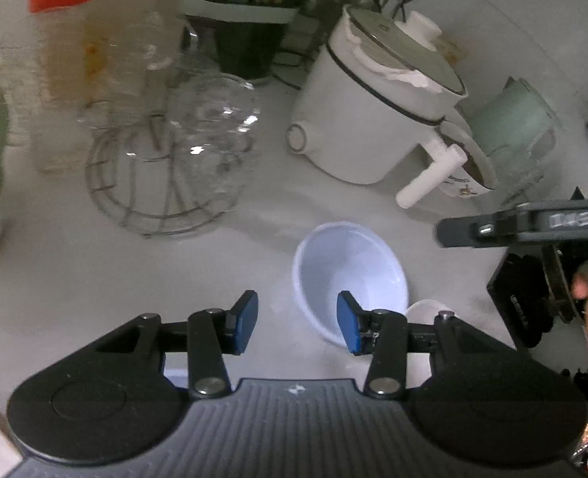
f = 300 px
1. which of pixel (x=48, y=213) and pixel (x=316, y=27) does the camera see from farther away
pixel (x=316, y=27)
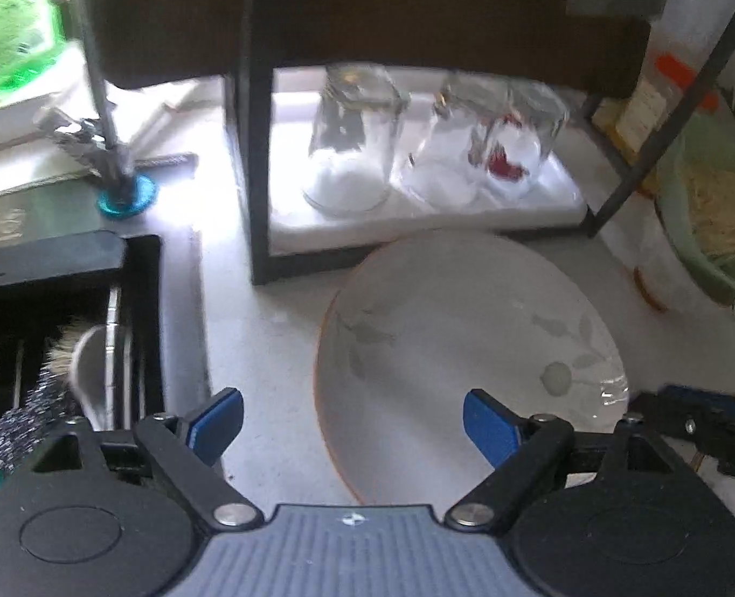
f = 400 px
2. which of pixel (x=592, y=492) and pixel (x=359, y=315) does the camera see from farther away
pixel (x=359, y=315)
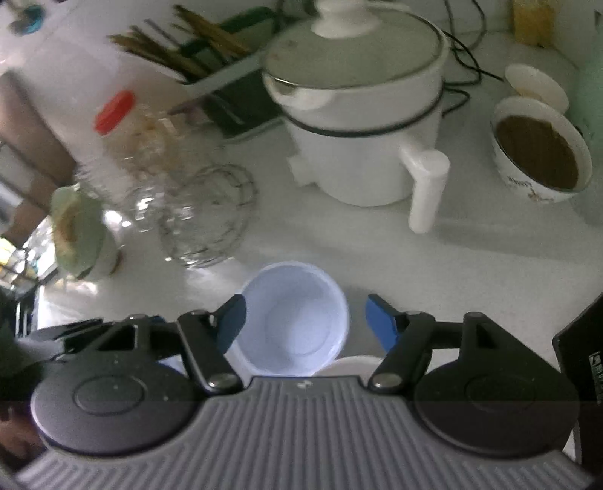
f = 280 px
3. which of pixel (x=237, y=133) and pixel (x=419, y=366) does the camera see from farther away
pixel (x=237, y=133)
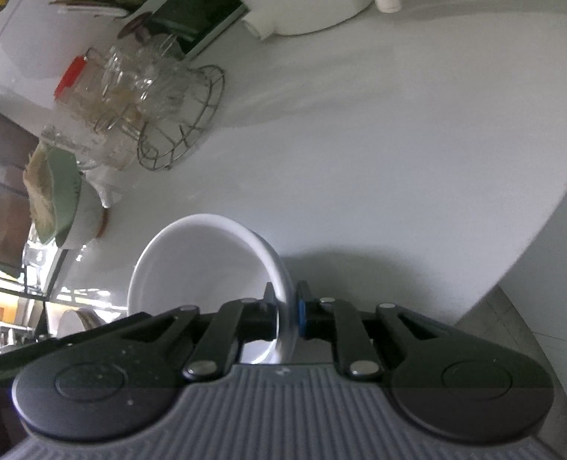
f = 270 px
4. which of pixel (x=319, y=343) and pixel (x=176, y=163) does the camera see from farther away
pixel (x=176, y=163)
